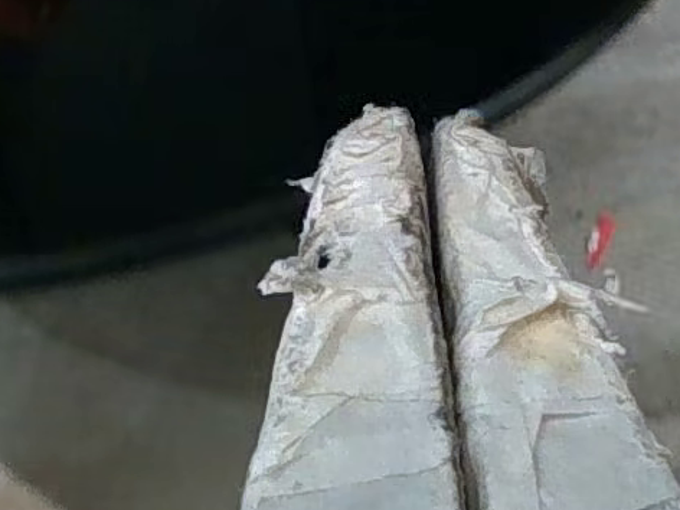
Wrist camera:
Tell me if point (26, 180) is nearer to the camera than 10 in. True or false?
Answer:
false
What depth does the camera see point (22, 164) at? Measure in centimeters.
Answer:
Around 42.6 cm.
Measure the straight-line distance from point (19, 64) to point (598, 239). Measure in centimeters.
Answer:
The distance is about 61.3 cm.
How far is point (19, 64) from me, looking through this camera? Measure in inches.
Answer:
Its depth is about 18.5 in.
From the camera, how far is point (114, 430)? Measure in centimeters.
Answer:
Estimated at 82.2 cm.
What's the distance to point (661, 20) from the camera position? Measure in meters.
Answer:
Close to 1.096 m.
